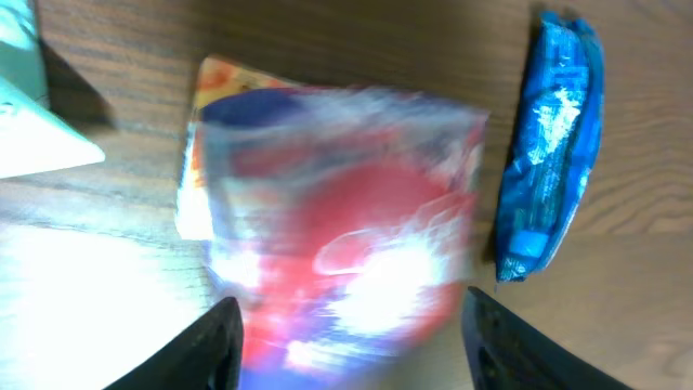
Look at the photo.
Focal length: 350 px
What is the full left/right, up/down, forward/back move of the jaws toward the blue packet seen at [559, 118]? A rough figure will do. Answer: Right: 14 cm, up: 2 cm and forward: 16 cm.
